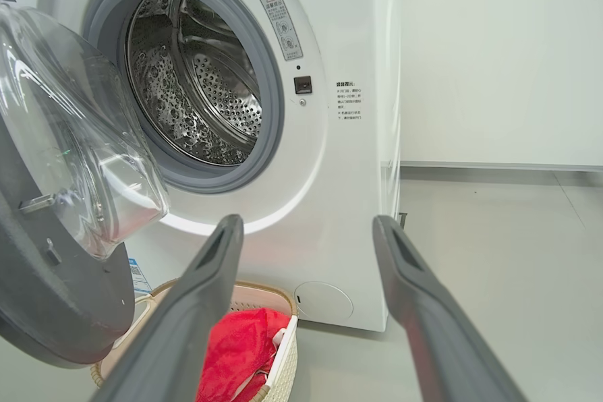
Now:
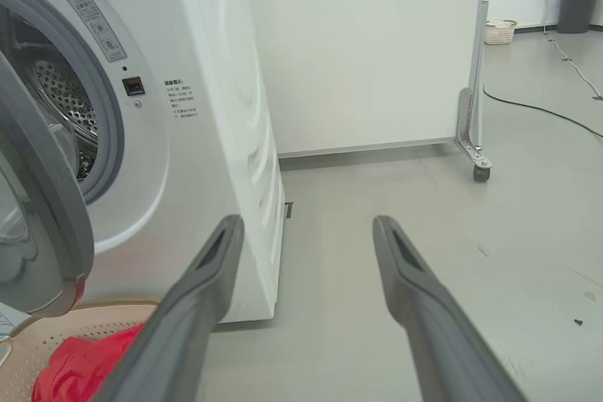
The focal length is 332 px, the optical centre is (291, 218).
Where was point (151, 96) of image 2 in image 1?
[318, 96]
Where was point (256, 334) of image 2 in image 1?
[367, 344]
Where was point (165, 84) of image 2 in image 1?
[336, 85]
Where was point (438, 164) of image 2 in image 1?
[583, 195]
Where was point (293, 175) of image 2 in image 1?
[408, 184]
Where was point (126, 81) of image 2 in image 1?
[297, 80]
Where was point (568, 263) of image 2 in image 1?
out of view
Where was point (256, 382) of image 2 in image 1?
[358, 393]
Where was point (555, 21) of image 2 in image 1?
out of view
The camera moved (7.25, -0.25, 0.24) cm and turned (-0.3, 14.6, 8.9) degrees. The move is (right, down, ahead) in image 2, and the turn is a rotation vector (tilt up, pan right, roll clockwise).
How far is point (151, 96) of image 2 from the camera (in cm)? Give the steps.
Match in image 1: (318, 96)
Lens distortion: small
Corrected for the turn = (318, 96) rotated by (0.3, -14.6, -8.9) degrees = (213, 96)
Parallax in x = 213 - 151 = 62 px
Pixels from centre = 213 - 291 = -78 px
Depth = (focal length * move right - pixels from centre * move ahead) / parallax = (332 * 7.25 - (-78) * 0.24) / 62 = (2407 - (-18.72)) / 62 = 2425.72 / 62 = 39.1 cm
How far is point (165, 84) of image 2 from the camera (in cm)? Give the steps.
Match in image 1: (336, 85)
Lens distortion: small
Corrected for the turn = (336, 85) rotated by (0.3, -14.6, -8.9) degrees = (230, 83)
Parallax in x = 230 - 165 = 65 px
Pixels from centre = 230 - 291 = -61 px
Depth = (focal length * move right - pixels from centre * move ahead) / parallax = (332 * 7.25 - (-61) * 0.24) / 65 = (2407 - (-14.64)) / 65 = 2421.64 / 65 = 37.3 cm
